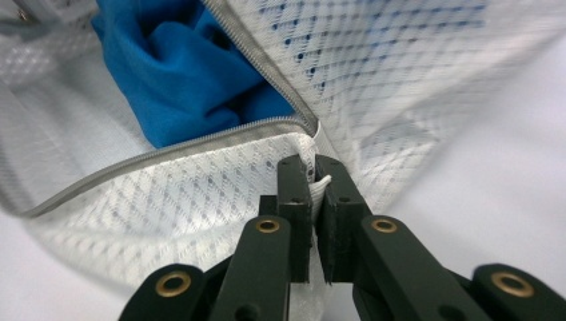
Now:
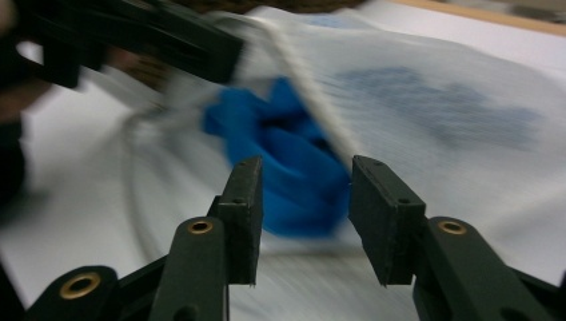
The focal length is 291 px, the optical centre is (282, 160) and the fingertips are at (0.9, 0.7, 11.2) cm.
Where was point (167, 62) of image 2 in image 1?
out of view
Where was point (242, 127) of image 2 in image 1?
[120, 26]
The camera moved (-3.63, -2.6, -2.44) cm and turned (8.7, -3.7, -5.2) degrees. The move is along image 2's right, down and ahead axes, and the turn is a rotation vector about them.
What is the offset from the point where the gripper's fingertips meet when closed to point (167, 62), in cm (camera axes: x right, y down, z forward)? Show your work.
Match in image 1: out of view, so can't triangulate
Depth ≈ 13.7 cm
Right of the camera = (x - centre x) · depth / focal length = (167 - 282) · 13.7 / 291 = -5.4 cm
Down from the camera = (y - centre y) · depth / focal length = (62 - 160) · 13.7 / 291 = -4.6 cm
Offset = (right, down, depth) - fingertips = (-5.4, -4.6, 13.7) - (0.9, 0.7, 11.2) = (-6.3, -5.3, 2.5) cm
Would the fingertips close on that exact spot? no
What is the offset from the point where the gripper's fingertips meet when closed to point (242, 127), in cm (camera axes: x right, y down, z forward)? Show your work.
Match in image 1: (120, 26)
Lens distortion: small
Without the rotation = (120, 26) rotated by (-8.7, 3.7, 5.2) degrees = (162, 68)
Disparity in x = 162 - 242 = -80 px
Pixels from centre = 162 - 282 = -120 px
Depth = (focal length · move right - pixels from centre · move ahead) / disparity = (291 · (-3.63) - (-120) · (-2.44)) / (-80) = (-1056.33 - 292.8) / (-80) = -1349.13 / (-80) = 16.9 cm
Right of the camera = (x - centre x) · depth / focal length = (242 - 282) · 16.9 / 291 = -2.3 cm
Down from the camera = (y - centre y) · depth / focal length = (127 - 160) · 16.9 / 291 = -1.9 cm
Offset = (right, down, depth) - fingertips = (-2.3, -1.9, 16.9) - (0.9, 0.7, 11.2) = (-3.2, -2.6, 5.7) cm
Would the fingertips close on that exact spot? no
